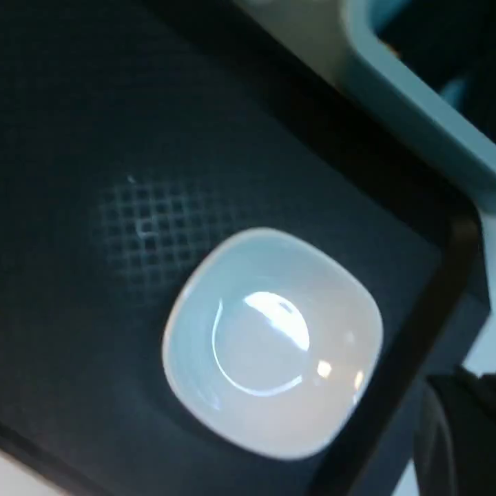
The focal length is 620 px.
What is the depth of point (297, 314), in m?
0.407
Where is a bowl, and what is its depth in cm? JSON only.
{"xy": [275, 331], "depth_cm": 40.4}
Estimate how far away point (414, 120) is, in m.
0.386
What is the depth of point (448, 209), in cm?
45.0
